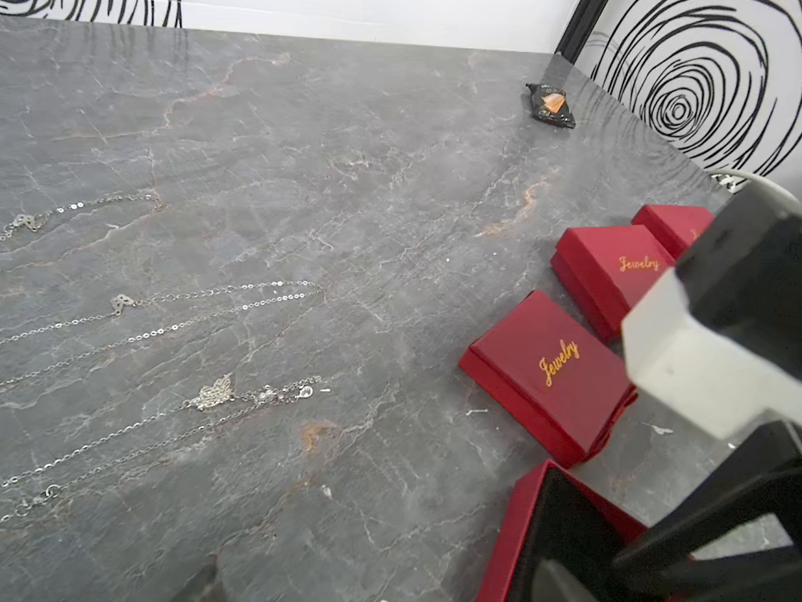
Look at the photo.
1. fingertips to the red jewelry box at (675, 224), forward component along the gripper's axis only? Give it in meters.
0.325
2. How far apart sideways are the gripper tips and the red jewelry box at (675, 224), and in what direction? Give it in meters. Use signs: + is left.
-0.265
